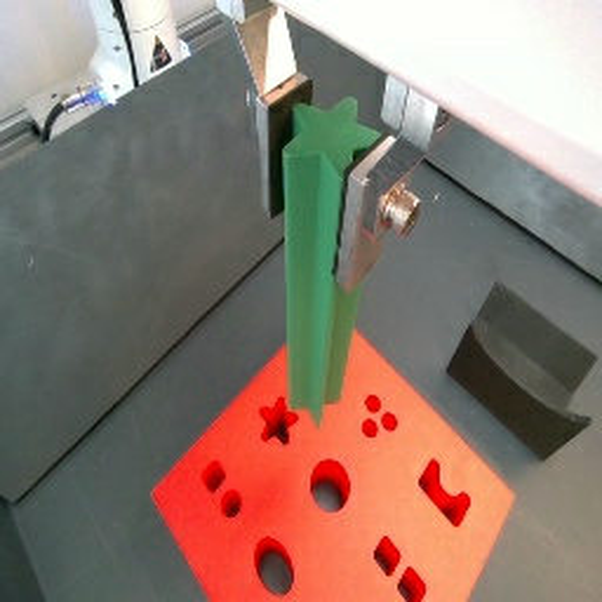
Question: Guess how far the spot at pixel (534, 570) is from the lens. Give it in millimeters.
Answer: The camera is 338 mm from the spot at pixel (534, 570).

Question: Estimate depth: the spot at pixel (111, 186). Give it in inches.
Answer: The camera is 15.5 in from the spot at pixel (111, 186).

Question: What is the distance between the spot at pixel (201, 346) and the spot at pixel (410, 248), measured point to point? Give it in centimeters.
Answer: It comes to 30.1 cm.

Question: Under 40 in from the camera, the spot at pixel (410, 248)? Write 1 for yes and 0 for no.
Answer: 1

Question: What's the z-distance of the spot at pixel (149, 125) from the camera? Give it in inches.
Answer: Approximately 16.2 in.

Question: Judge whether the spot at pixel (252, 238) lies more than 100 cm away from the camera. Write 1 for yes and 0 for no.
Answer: 0

